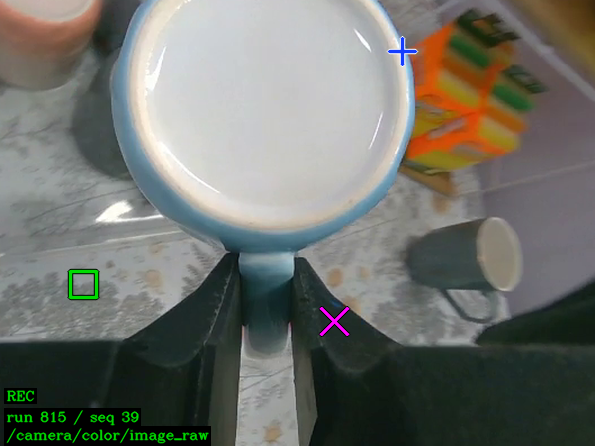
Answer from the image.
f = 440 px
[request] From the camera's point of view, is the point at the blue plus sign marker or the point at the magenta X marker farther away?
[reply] Looks like the point at the blue plus sign marker.
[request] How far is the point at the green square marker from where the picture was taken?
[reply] I'd estimate 34.6 centimetres.
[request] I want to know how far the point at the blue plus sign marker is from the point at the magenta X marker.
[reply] I'd say 7.3 centimetres.
